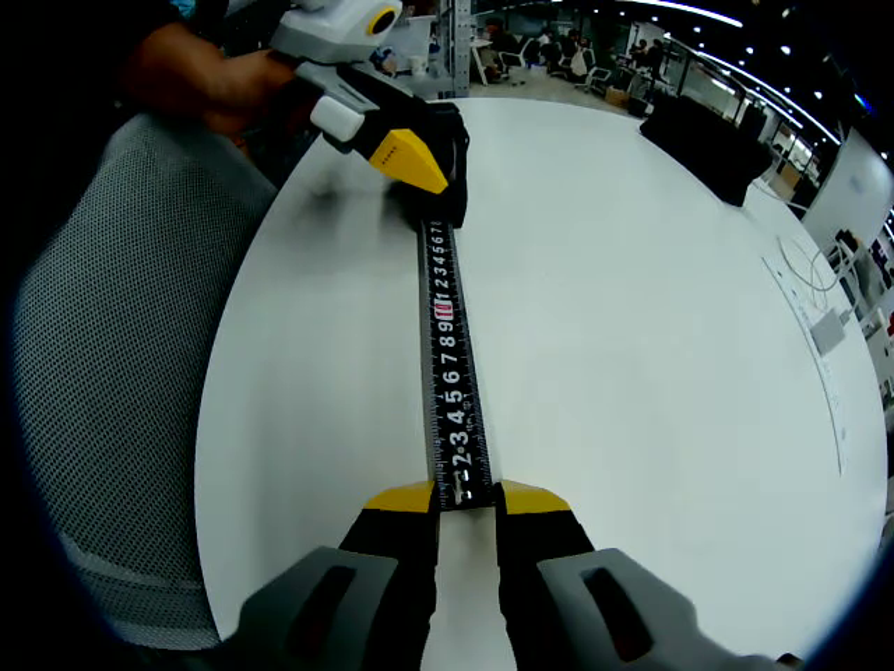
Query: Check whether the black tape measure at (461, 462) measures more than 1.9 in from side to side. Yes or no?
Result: No.
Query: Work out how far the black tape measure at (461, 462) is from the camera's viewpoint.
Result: 4.7 in.
